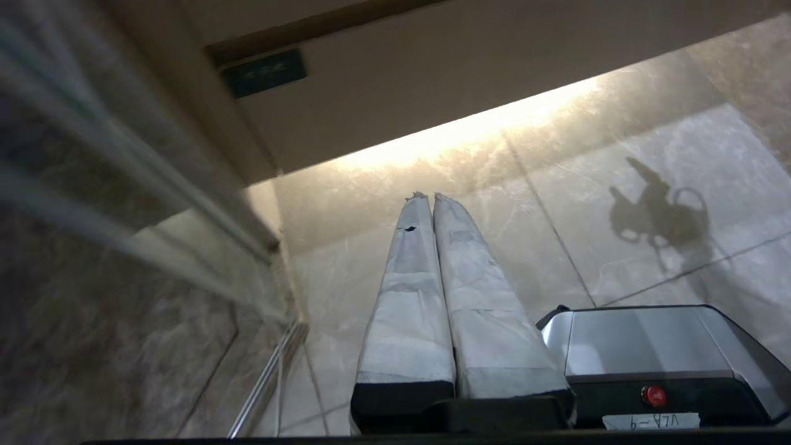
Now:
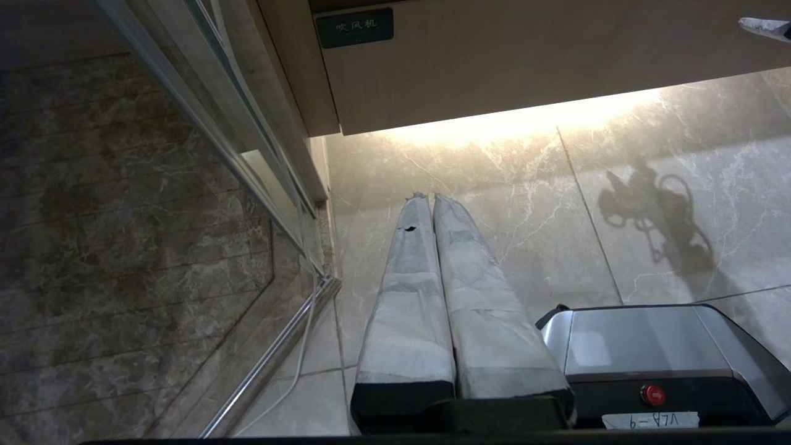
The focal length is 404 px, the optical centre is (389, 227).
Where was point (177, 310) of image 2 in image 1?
[139, 387]
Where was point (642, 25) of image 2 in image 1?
[560, 28]
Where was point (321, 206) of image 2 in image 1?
[275, 250]
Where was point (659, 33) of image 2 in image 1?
[578, 32]
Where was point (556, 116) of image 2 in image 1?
[499, 119]
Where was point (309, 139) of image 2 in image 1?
[246, 189]
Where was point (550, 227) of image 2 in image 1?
[509, 232]
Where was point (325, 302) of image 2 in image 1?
[294, 349]
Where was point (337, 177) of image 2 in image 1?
[288, 216]
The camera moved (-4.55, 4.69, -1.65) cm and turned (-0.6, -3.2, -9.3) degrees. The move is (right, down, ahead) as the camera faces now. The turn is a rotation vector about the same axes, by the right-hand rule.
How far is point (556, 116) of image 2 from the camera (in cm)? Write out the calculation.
Same point in image 1: (499, 119)
Lens distortion: small
Without the rotation = (499, 119) rotated by (0.6, 3.2, 9.3) degrees = (541, 134)
Shift in y = 134 - 116 = 18 px
Pixels from centre = 134 - 227 = -93 px
Depth = (focal length * move down - pixels from centre * move ahead) / shift = (404 * 4.69 - (-93) * (-1.65)) / 18 = (1894.76 - 153.45) / 18 = 1741.31 / 18 = 96.7 cm
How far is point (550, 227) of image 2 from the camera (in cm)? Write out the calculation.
Same point in image 1: (509, 232)
Lens distortion: small
Without the rotation = (509, 232) rotated by (0.6, 3.2, 9.3) degrees = (532, 249)
Shift in y = 249 - 227 = 22 px
Pixels from centre = 249 - 227 = 22 px
Depth = (focal length * move down - pixels from centre * move ahead) / shift = (404 * 4.69 - 22 * (-1.65)) / 22 = (1894.76 - (-36.3)) / 22 = 1931.06 / 22 = 87.8 cm
